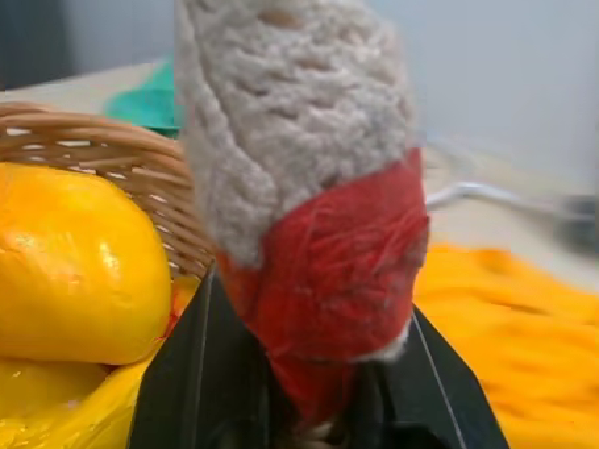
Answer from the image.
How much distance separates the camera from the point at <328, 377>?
The depth is 6.2 centimeters.
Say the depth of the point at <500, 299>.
It's 29.5 centimeters away.
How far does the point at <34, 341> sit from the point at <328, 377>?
Best guess: 10.9 centimeters.
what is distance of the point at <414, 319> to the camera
Estimated at 7.5 centimeters.
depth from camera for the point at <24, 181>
It's roughly 14.5 centimeters from the lens.
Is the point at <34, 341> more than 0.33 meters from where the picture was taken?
No.
